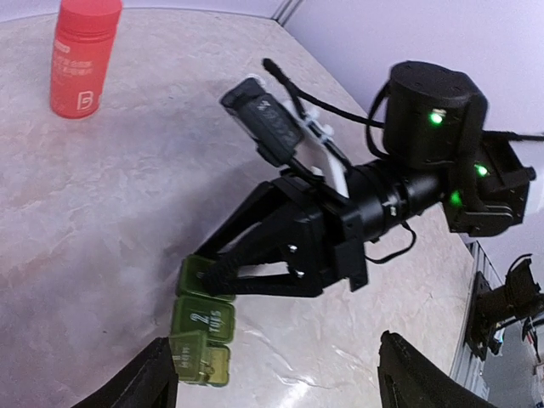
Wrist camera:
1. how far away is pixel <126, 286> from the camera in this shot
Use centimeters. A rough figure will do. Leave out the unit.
19
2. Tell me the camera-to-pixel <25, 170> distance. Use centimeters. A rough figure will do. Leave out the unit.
18
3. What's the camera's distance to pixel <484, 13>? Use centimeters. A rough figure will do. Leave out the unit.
41
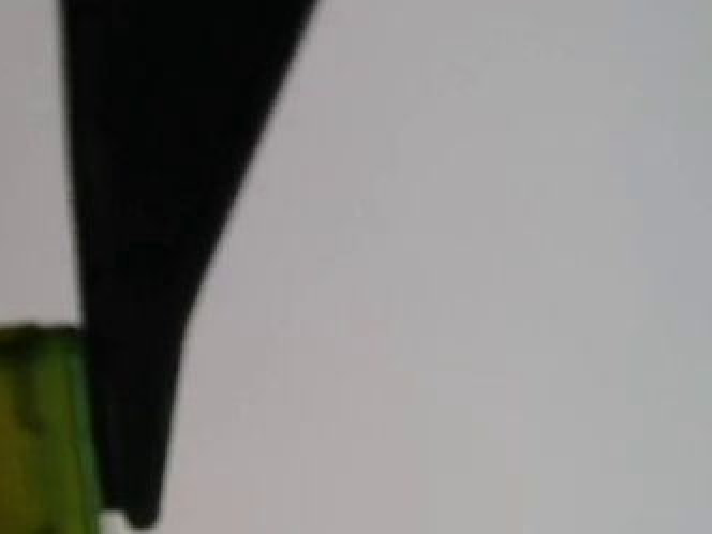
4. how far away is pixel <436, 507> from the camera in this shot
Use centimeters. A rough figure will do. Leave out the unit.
72
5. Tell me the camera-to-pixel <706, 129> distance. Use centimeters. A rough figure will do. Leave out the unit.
80
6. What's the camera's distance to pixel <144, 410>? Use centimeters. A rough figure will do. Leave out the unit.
11
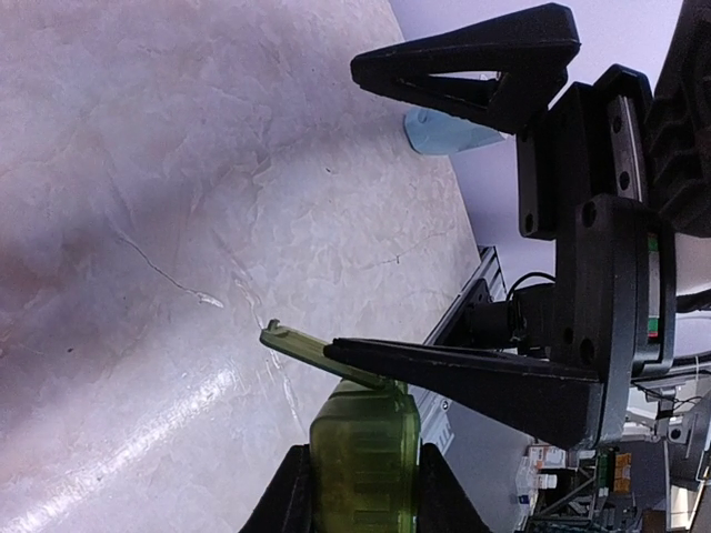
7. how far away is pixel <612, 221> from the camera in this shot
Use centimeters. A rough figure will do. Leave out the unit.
9
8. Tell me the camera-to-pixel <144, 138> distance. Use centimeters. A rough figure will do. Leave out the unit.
20
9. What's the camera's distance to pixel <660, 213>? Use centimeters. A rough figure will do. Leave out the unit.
9
